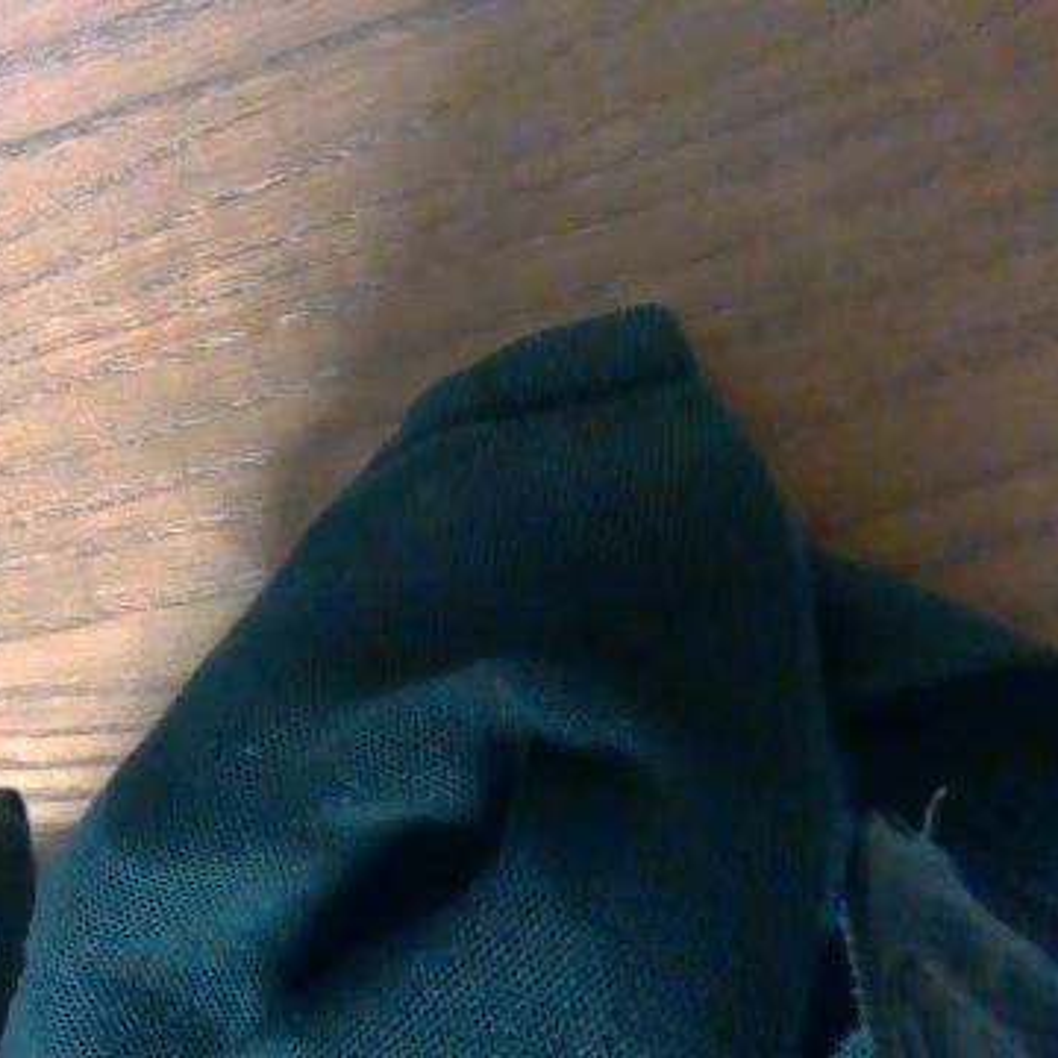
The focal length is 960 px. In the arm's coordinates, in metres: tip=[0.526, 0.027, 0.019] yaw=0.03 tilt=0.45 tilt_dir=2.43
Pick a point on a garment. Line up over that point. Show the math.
Garment: at (598, 783)
Going straight down, the gripper lands at: (456, 851)
Offset right in the image ≈ 0.014 m
Offset up in the image ≈ 0.010 m
Image right, in the arm's axes = (cos(yaw), sin(yaw)) = (cos(0.03), sin(0.03)) = (1.000, 0.030)
Image up, in the arm's axes = (-sin(yaw), cos(yaw)) = (-0.030, 1.000)
Move = offset right · image right + offset up · image up = 0.014 · (1.000, 0.030) + 0.010 · (-0.030, 1.000) = (0.014, 0.010) m
Target = tip + move = (0.526, 0.027) + (0.014, 0.010) = (0.540, 0.037) m
Distance to move = √(0.014² + 0.010²) = 0.017 m
Lined up to begin with (within 0.02 m)? 0.017 < 0.02, so yes
